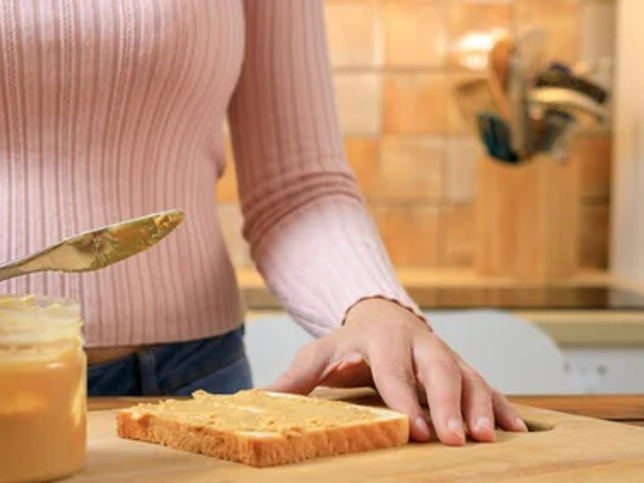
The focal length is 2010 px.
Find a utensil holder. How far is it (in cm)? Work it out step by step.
Location: (528, 219)
Opposite edges: (521, 280), (537, 156)
Apparent size = √((537 - 521)² + (280 - 156)²) = 125 px
True size ≈ 12.1 cm
Depth = focal length · true size / apparent size = 2010 · 12.1 / 125 = 194.6 cm
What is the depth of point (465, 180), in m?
2.130
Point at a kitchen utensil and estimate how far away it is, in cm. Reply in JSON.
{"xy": [89, 248], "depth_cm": 96.0}
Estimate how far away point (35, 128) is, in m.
1.150
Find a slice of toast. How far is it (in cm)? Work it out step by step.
Location: (263, 427)
Opposite edges: (120, 424), (407, 430)
Apparent size = √((407 - 120)² + (430 - 424)²) = 287 px
True size ≈ 13.7 cm
Depth = focal length · true size / apparent size = 2010 · 13.7 / 287 = 95.9 cm
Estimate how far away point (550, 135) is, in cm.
193.7
